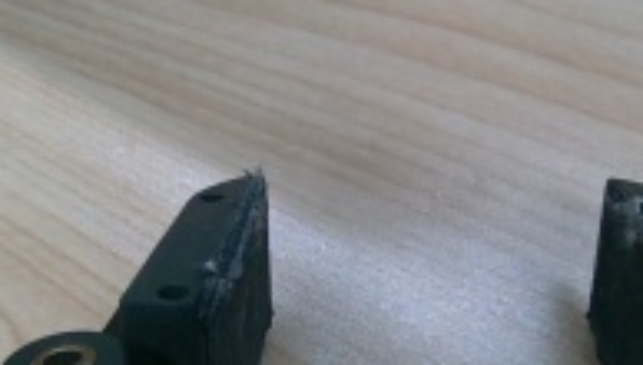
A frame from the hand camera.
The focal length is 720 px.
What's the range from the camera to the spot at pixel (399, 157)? Approx. 0.126 meters
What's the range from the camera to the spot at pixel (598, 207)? Approx. 0.118 meters
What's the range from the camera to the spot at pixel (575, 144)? Approx. 0.125 meters
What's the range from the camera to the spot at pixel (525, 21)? Approx. 0.141 meters
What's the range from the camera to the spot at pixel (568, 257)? Approx. 0.114 meters
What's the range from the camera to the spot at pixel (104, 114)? Approx. 0.136 meters
